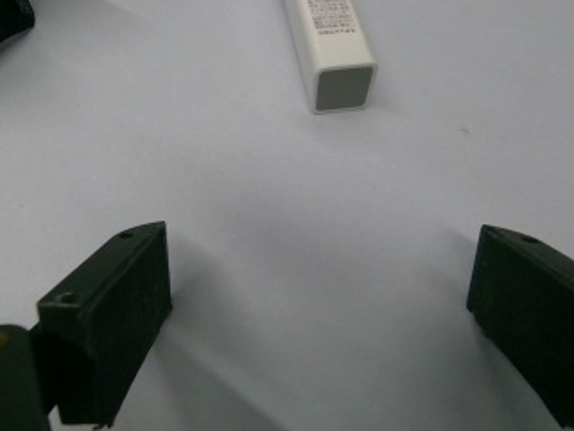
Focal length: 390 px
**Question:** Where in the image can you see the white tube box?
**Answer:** column 332, row 49

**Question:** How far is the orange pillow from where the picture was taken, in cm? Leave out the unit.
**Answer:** not in view

